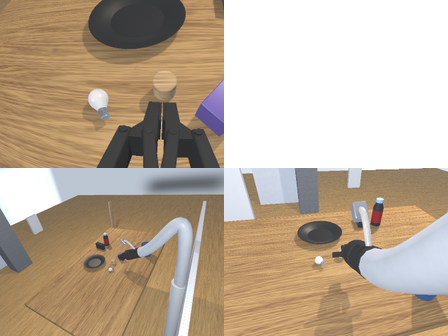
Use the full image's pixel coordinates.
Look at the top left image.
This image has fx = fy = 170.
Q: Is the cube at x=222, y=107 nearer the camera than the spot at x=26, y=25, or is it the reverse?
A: the cube at x=222, y=107
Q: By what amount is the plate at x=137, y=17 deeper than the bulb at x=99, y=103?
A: about 3.4 inches
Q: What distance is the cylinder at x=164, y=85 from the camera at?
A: about 7.4 inches
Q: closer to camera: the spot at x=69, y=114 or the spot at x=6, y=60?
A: the spot at x=69, y=114
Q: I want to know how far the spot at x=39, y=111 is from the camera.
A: about 9.8 inches
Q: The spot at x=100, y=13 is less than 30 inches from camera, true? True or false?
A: true
